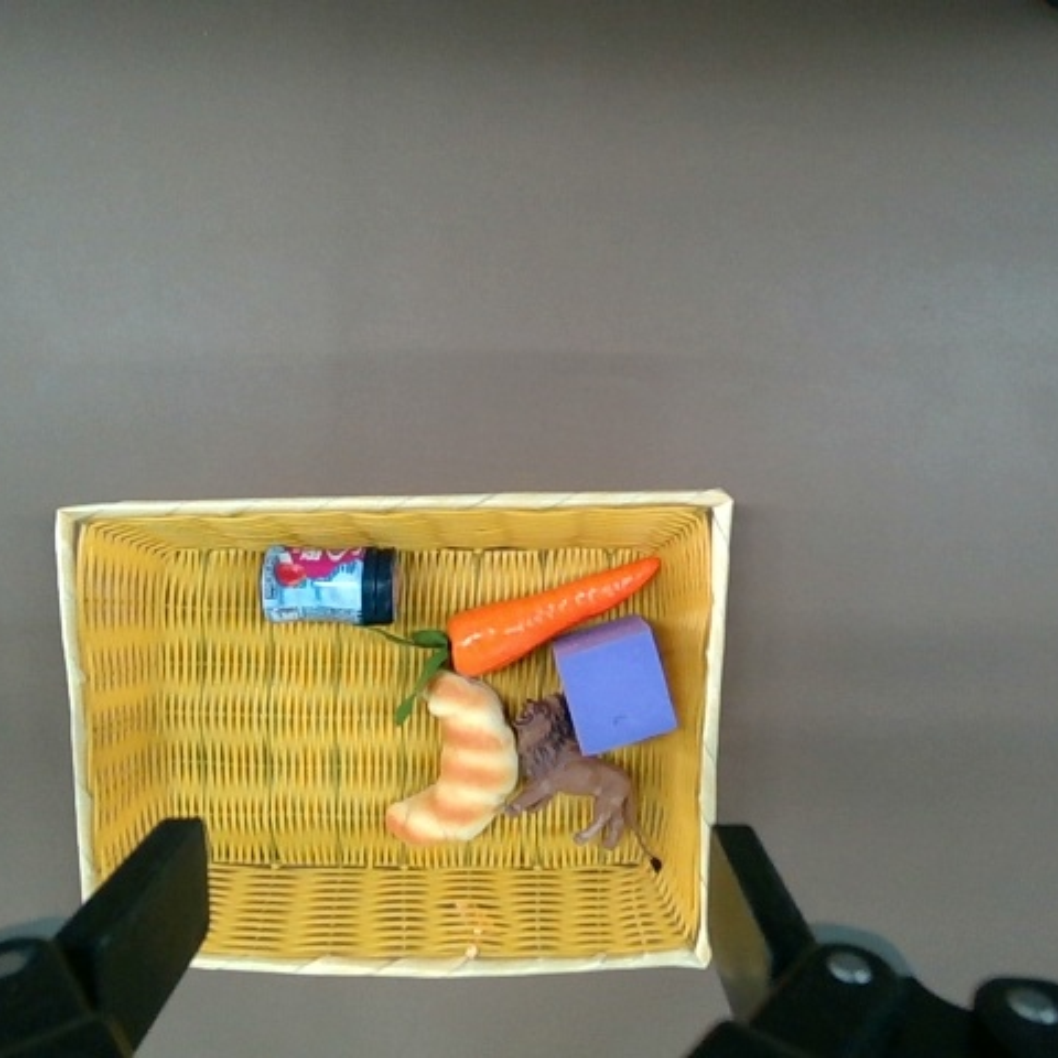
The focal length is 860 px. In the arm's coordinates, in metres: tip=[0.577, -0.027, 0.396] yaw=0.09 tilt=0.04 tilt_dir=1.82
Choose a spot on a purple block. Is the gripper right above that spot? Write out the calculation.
Purple block: pixel (613, 688)
Where the gripper would land: (504, 576)
Error right in the picture ~ 0.064 m
Error up in the picture ~ -0.060 m
Picture right, in the arm's axes = (cos(yaw), sin(yaw)) = (cos(0.09), sin(0.09)) = (0.996, 0.090)
Picture up, in the arm's axes = (-sin(yaw), cos(yaw)) = (-0.090, 0.996)
Move = error right * picture right + error up * picture up = 0.064 * (0.996, 0.090) + (-0.060) * (-0.090, 0.996) = (0.069, -0.054) m
Goal = tip + move = (0.577, -0.027) + (0.069, -0.054) = (0.646, -0.081) m
Length of the move = sqrt(0.069**2 + (-0.054)**2) = 0.088 m
Lined up (within 0.02 m)? 0.088 >= 0.02, so no
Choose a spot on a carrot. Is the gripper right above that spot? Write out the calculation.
Carrot: pixel (552, 618)
Where the gripper would land: (504, 576)
Error right in the picture ~ 0.029 m
Error up in the picture ~ -0.023 m
Picture right, in the arm's axes = (cos(yaw), sin(yaw)) = (cos(0.09), sin(0.09)) = (0.996, 0.090)
Picture up, in the arm's axes = (-sin(yaw), cos(yaw)) = (-0.090, 0.996)
Move = error right * picture right + error up * picture up = 0.029 * (0.996, 0.090) + (-0.023) * (-0.090, 0.996) = (0.031, -0.020) m
Goal = tip + move = (0.577, -0.027) + (0.031, -0.020) = (0.608, -0.047) m
Length of the move = sqrt(0.031**2 + (-0.020)**2) = 0.037 m
Lined up (within 0.02 m)? 0.037 >= 0.02, so no
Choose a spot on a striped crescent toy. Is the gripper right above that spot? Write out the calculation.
Striped crescent toy: pixel (457, 768)
Where the gripper would land: (504, 576)
Error right in the picture ~ -0.032 m
Error up in the picture ~ -0.118 m
Picture right, in the arm's axes = (cos(yaw), sin(yaw)) = (cos(0.09), sin(0.09)) = (0.996, 0.090)
Picture up, in the arm's axes = (-sin(yaw), cos(yaw)) = (-0.090, 0.996)
Move = error right * picture right + error up * picture up = -0.032 * (0.996, 0.090) + (-0.118) * (-0.090, 0.996) = (-0.021, -0.120) m
Goal = tip + move = (0.577, -0.027) + (-0.021, -0.120) = (0.556, -0.147) m
Length of the move = sqrt((-0.021)**2 + (-0.120)**2) = 0.122 m
Lined up (within 0.02 m)? 0.122 >= 0.02, so no
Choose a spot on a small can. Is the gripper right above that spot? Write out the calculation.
Small can: pixel (325, 587)
Where the gripper would land: (504, 576)
Error right in the picture ~ -0.106 m
Error up in the picture ~ 0.002 m
Picture right, in the arm's axes = (cos(yaw), sin(yaw)) = (cos(0.09), sin(0.09)) = (0.996, 0.090)
Picture up, in the arm's axes = (-sin(yaw), cos(yaw)) = (-0.090, 0.996)
Move = error right * picture right + error up * picture up = -0.106 * (0.996, 0.090) + 0.002 * (-0.090, 0.996) = (-0.106, -0.008) m
Goal = tip + move = (0.577, -0.027) + (-0.106, -0.008) = (0.471, -0.035) m
Length of the move = sqrt((-0.106)**2 + (-0.008)**2) = 0.106 m
Lined up (within 0.02 m)? 0.106 >= 0.02, so no
